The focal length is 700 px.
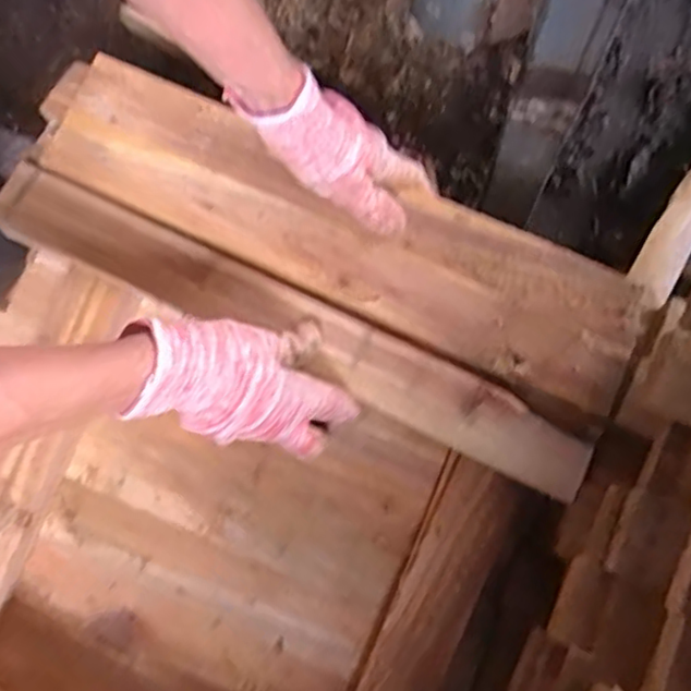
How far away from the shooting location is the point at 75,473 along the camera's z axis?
58.0 cm

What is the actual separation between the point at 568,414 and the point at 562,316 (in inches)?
2.91

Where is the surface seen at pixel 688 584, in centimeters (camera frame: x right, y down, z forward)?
(16.7, 11.6, 34.2)

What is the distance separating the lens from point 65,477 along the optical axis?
22.80 inches

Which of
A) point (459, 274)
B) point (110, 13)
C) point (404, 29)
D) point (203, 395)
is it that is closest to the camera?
point (203, 395)

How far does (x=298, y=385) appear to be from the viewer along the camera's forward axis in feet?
1.525

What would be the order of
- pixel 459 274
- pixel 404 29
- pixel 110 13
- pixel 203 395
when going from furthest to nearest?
pixel 110 13 → pixel 404 29 → pixel 459 274 → pixel 203 395

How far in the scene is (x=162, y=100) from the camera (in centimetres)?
57.0

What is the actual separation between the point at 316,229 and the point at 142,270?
137mm

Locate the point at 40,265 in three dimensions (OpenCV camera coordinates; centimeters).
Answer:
(-26.8, -7.0, 62.0)

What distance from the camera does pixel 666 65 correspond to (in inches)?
36.68

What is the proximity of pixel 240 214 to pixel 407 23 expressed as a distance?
49.0 cm

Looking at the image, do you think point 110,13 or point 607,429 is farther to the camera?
point 110,13

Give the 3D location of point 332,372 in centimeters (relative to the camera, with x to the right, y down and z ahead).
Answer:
(-0.9, 2.0, 51.6)

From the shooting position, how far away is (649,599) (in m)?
0.404

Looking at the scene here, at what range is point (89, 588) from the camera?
56.1 centimetres

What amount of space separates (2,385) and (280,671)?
334 millimetres

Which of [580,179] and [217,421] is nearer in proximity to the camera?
[217,421]

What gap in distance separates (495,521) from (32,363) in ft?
1.169

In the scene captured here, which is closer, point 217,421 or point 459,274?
point 217,421

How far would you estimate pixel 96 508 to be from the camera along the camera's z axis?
574mm

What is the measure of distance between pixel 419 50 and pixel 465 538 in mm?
632

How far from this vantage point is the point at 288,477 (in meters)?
0.580
